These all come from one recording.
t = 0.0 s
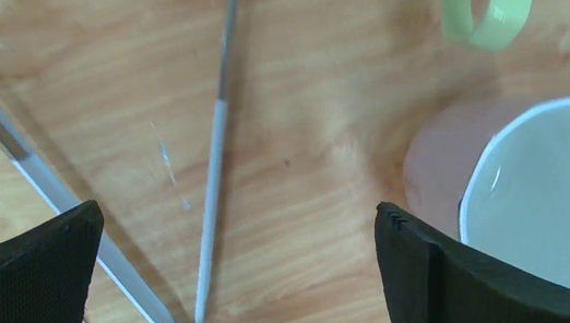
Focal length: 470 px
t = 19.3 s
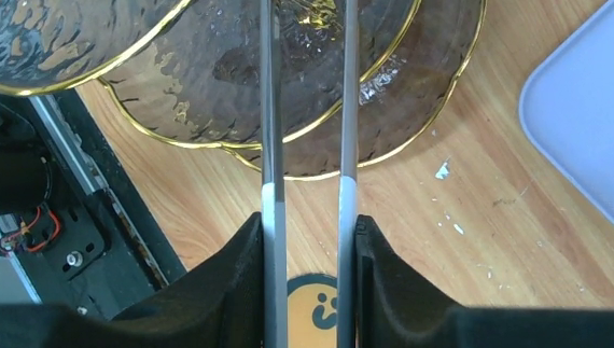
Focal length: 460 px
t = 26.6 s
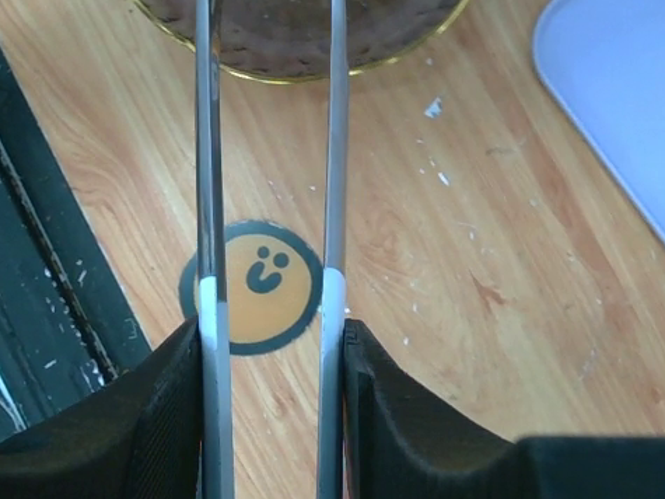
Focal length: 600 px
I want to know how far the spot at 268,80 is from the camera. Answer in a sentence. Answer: It's about 32.9 cm away.
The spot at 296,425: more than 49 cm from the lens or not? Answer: No
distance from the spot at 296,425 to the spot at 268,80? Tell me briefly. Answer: Just about 20.7 cm.
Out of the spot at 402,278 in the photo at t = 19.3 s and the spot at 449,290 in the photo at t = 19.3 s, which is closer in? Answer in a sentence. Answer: The spot at 402,278 in the photo at t = 19.3 s is nearer the lens.
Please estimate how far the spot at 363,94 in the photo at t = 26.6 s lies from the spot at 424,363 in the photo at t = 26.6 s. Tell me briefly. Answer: About 16.7 cm apart.
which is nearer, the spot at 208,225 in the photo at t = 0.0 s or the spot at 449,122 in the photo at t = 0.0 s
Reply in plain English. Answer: Should be the spot at 449,122 in the photo at t = 0.0 s.
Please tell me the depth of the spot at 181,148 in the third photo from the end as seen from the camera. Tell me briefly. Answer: Close to 27.2 cm.
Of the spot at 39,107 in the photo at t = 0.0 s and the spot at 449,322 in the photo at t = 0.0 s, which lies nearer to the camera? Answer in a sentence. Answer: It's the spot at 449,322 in the photo at t = 0.0 s.
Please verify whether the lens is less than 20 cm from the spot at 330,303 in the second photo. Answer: No
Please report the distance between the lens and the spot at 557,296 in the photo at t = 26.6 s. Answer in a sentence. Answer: Its depth is about 36.1 cm.
